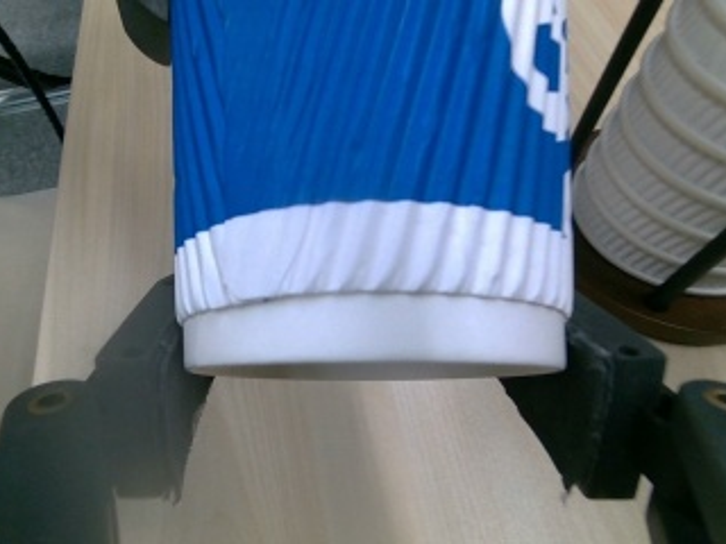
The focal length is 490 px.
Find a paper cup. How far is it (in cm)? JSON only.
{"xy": [373, 266], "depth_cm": 5.8}
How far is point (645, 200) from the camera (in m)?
0.166
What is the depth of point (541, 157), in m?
0.064
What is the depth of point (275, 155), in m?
0.062
